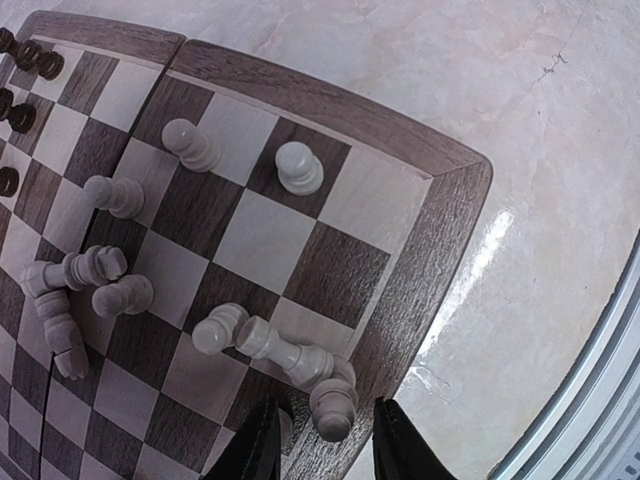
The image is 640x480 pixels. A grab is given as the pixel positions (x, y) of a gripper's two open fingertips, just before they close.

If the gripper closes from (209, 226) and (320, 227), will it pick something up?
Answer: No

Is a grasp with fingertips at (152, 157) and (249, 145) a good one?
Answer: Yes

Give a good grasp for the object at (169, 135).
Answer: [[170, 191], [227, 114]]

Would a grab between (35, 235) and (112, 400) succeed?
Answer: Yes

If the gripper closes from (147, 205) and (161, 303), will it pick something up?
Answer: No

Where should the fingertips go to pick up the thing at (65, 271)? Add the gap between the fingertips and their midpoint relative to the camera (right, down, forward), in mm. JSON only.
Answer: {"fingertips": [[78, 225], [92, 314]], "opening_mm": 38, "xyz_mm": [-98, 12, 124]}

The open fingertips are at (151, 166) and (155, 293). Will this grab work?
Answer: No

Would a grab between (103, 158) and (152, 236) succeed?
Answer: Yes

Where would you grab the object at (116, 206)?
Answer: [[84, 171], [173, 230]]

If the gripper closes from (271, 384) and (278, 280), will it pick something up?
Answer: Yes

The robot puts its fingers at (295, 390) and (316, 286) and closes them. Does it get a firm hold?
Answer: No

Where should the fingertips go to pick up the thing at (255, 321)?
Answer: [[236, 372], [255, 278]]

